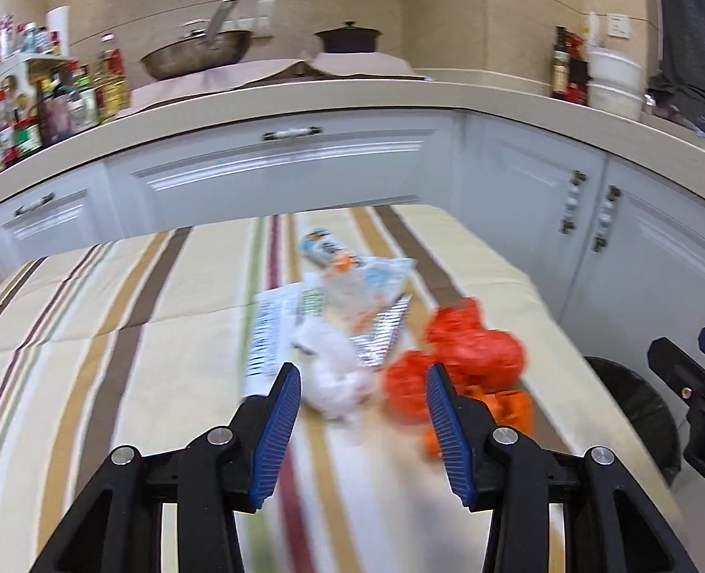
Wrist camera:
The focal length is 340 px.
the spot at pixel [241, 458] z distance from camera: 7.4 centimetres
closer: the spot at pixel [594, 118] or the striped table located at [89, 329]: the striped table located at [89, 329]
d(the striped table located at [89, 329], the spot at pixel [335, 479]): 27.6 centimetres
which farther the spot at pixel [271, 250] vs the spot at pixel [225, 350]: the spot at pixel [271, 250]
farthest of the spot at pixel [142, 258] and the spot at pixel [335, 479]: the spot at pixel [142, 258]
